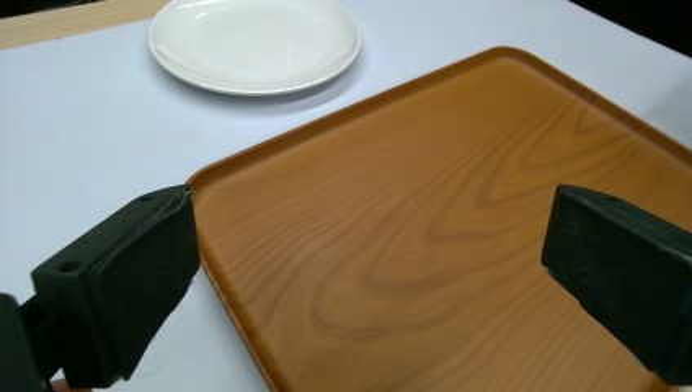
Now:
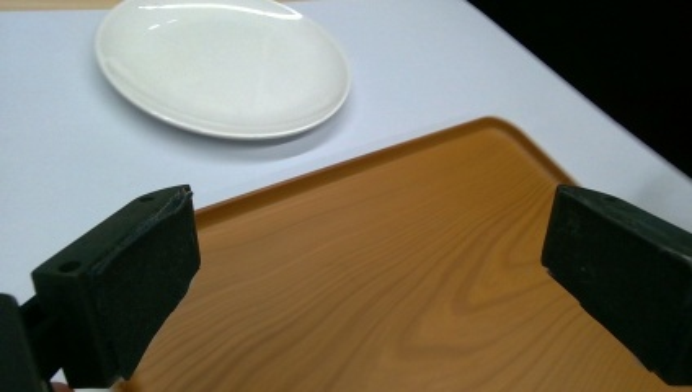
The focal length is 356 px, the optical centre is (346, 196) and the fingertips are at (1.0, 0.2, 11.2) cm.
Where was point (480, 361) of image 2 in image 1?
[505, 242]
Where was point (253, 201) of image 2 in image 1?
[290, 140]
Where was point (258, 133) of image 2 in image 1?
[286, 87]
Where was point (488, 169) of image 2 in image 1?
[502, 92]
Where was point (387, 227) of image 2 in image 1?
[409, 148]
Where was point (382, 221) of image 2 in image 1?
[404, 143]
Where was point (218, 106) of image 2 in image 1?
[251, 73]
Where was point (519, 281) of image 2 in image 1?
[539, 179]
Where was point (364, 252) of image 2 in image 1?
[390, 168]
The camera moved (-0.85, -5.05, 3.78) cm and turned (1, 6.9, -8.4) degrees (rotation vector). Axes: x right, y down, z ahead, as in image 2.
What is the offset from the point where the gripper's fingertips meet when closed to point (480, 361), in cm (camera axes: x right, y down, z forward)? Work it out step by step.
In image 1: (505, 242)
Lens distortion: small
With the camera's turn undone = (505, 242) rotated by (-1, -6.9, 8.4) degrees = (448, 265)
Disparity in y = 265 - 361 = -96 px
Pixels from centre = 265 - 196 = 69 px
Depth = (focal length · move down - pixels from centre · move ahead) / disparity = (356 · (-5.05) - 69 · 3.78) / (-96) = (-1797.8 - 260.82) / (-96) = -2058.62 / (-96) = 21.4 cm
Right of the camera ≈ 8.2 cm
Down from the camera ≈ 10.1 cm
Offset = (right, down, depth) - fingertips = (8.2, 10.1, 21.4) - (1.0, 0.2, 11.2) = (7.2, 9.9, 10.2) cm
Between the fingers? no
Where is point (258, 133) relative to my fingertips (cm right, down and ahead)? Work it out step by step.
In image 1: (286, 87)
Lens distortion: small
With the camera's turn undone = (286, 87) rotated by (-1, -6.9, 8.4) degrees = (258, 80)
Disparity in y = 80 - 133 = -53 px
Pixels from centre = 80 - 196 = -116 px
Depth = (focal length · move down - pixels from centre · move ahead) / disparity = (356 · (-5.05) - (-116) · 3.78) / (-53) = (-1797.8 - (-438.48)) / (-53) = -1359.32 / (-53) = 25.6 cm
Right of the camera = (x - centre x) · depth / focal length = (258 - 346) · 25.6 / 356 = -6.3 cm
Down from the camera = (y - centre y) · depth / focal length = (133 - 196) · 25.6 / 356 = -4.5 cm
Offset = (right, down, depth) - fingertips = (-6.3, -4.5, 25.6) - (1.0, 0.2, 11.2) = (-7.3, -4.7, 14.4) cm
Between the fingers? no
